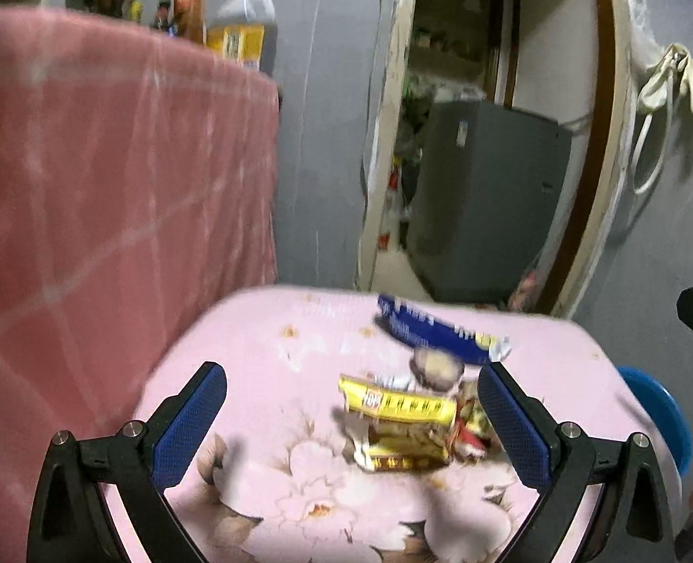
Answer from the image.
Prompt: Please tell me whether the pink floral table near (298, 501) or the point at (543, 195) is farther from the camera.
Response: The point at (543, 195).

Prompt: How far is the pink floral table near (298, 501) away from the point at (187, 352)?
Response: Around 0.146 metres.

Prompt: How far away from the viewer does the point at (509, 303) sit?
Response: Around 1.203 metres.

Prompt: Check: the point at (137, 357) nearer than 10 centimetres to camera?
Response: No.

